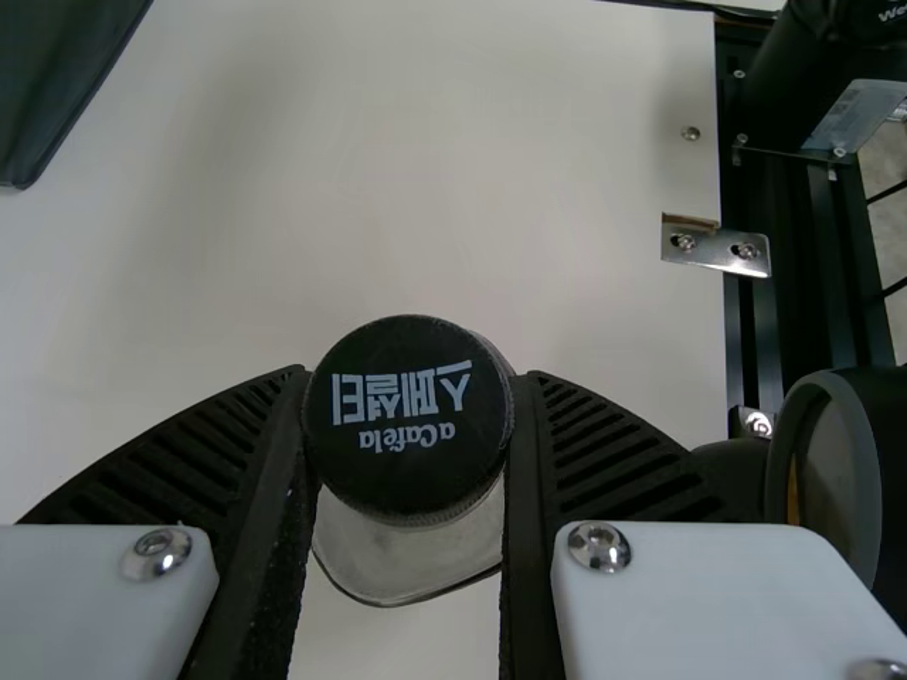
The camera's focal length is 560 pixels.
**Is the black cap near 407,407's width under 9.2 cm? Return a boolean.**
True

